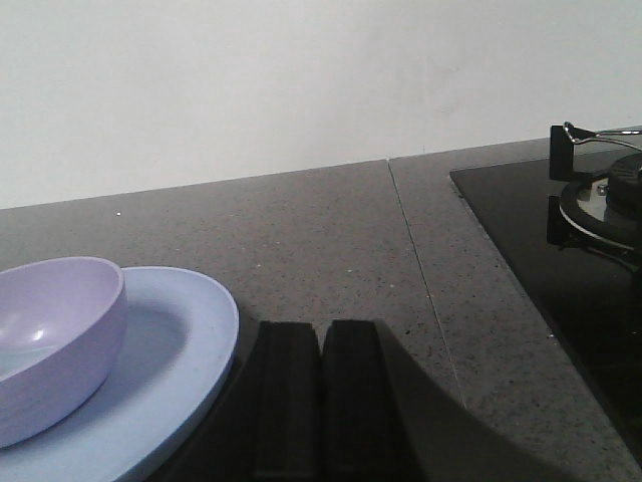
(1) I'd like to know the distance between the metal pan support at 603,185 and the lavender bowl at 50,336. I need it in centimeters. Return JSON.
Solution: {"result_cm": 43.7}
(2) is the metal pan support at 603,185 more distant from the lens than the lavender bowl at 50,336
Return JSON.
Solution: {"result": true}
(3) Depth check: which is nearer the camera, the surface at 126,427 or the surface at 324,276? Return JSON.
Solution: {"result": "surface at 126,427"}
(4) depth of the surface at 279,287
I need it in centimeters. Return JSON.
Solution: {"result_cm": 37.4}
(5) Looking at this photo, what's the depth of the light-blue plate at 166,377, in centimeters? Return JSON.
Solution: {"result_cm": 28.4}
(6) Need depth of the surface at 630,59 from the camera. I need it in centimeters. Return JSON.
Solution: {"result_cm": 59.0}
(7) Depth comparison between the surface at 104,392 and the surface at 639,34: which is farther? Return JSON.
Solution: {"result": "surface at 639,34"}
